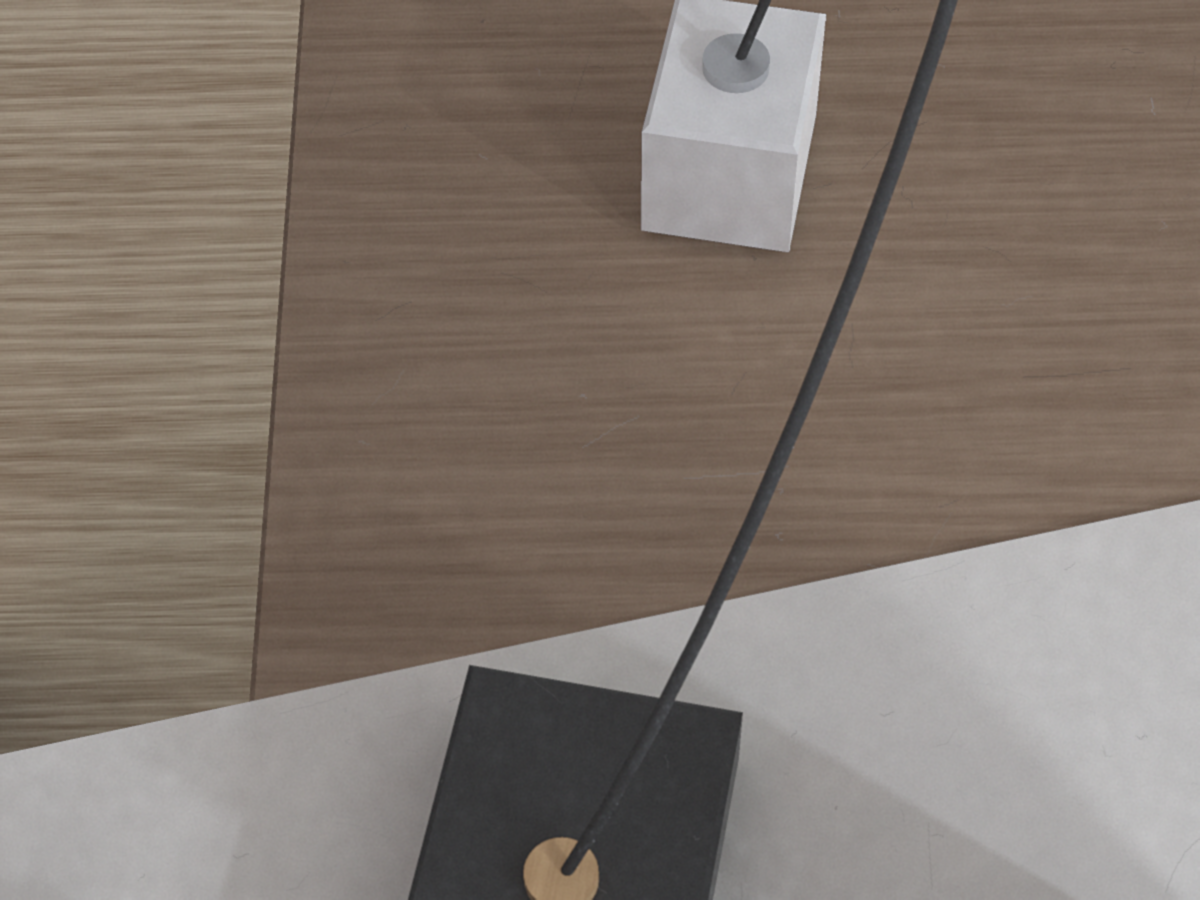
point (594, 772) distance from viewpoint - 65.6cm
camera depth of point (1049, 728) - 70.1cm
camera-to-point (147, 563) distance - 167.6cm
